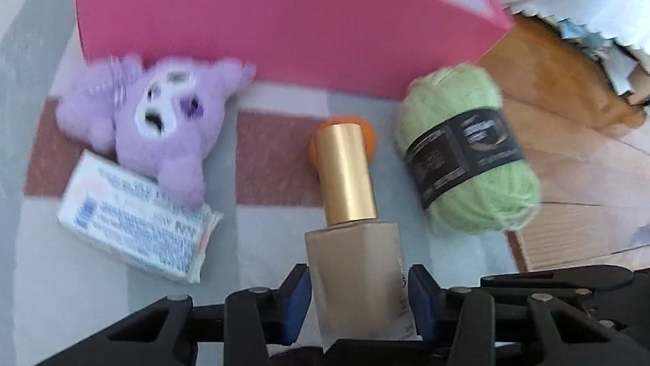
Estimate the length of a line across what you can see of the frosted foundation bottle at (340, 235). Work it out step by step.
Physical span: about 3.9 cm
Endpoints: (306, 241), (397, 227)
Span in pixels = sqrt((397 - 306)^2 + (241 - 227)^2) = 92 px
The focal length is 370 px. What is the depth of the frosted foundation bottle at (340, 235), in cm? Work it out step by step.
Distance = focal length * physical span / span in pixels = 370 * 3.9 / 92 = 15.7 cm
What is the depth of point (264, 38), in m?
0.21
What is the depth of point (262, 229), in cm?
21.5
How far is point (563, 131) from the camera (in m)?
0.46
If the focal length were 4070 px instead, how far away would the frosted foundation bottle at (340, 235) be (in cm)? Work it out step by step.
Distance = focal length * physical span / span in pixels = 4070 * 3.9 / 92 = 172.5 cm
